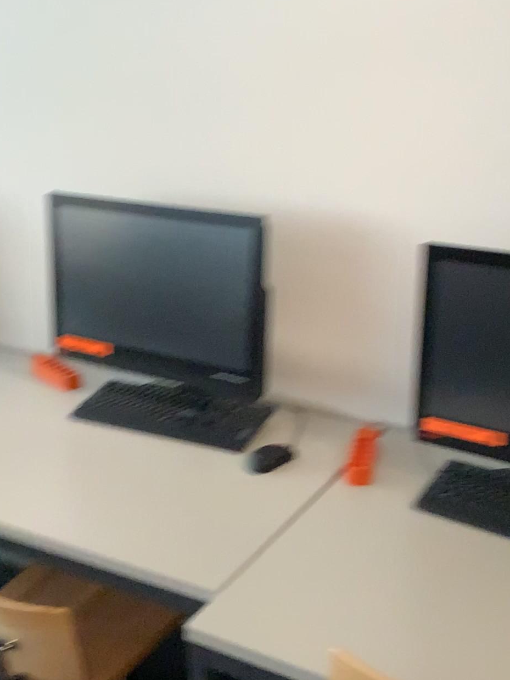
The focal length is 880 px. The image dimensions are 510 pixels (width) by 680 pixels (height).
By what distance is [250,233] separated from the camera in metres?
1.81

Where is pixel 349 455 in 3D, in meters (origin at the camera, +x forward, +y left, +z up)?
(1.77, -0.19, -0.24)

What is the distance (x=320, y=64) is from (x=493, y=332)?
680mm

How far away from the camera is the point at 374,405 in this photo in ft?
6.45

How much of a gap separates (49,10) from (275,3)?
0.64 meters

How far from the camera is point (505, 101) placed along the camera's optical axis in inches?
64.4

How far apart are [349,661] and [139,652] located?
726 mm

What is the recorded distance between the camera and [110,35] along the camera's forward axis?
6.82 feet

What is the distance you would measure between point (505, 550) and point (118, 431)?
2.83ft

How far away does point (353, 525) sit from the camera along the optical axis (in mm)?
1531

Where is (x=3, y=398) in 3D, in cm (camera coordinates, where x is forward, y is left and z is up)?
(209, 59, -14)

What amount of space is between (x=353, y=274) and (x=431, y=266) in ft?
0.66

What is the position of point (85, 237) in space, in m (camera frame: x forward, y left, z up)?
(2.04, 0.39, 0.24)

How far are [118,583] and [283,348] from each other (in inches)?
25.1

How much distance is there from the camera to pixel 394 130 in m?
1.77

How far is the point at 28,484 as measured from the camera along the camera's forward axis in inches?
66.7

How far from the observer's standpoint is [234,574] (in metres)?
1.42

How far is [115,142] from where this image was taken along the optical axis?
85.5 inches
